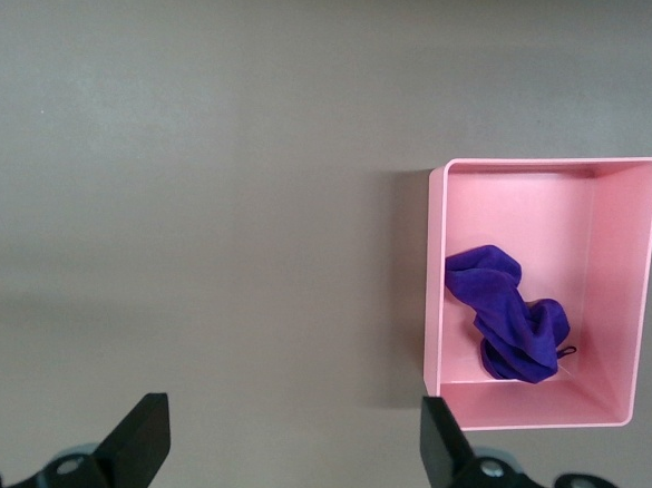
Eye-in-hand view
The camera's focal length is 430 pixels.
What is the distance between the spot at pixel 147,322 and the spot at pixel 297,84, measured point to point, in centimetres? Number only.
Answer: 37.4
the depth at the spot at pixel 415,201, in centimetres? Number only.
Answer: 56.7
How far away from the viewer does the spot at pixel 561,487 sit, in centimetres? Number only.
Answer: 9.6
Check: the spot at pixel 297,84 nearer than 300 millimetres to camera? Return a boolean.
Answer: False
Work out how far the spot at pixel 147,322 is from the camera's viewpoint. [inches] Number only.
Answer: 23.1
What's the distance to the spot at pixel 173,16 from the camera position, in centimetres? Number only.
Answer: 52.5
